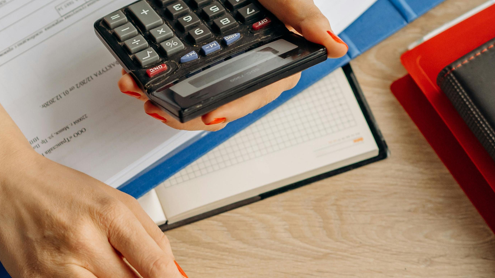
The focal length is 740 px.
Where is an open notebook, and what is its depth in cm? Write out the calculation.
Pixel: (276, 154)
Edge pixels: (148, 213), (369, 109)
Span in the image = sqrt((369 - 148)^2 + (213 - 109)^2) = 244 px
Real span ≈ 14.0 cm
Distance from the camera = focal length * real span / span in the image = 740 * 14.0 / 244 = 42.5 cm
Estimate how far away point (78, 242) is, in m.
0.364
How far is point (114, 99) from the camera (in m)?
0.419
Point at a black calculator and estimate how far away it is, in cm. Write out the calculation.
Pixel: (204, 44)
Edge pixels: (99, 36), (326, 51)
Span in the image = sqrt((326 - 99)^2 + (51 - 36)^2) = 227 px
Real span ≈ 11.9 cm
Distance from the camera = focal length * real span / span in the image = 740 * 11.9 / 227 = 38.8 cm
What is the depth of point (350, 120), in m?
0.430
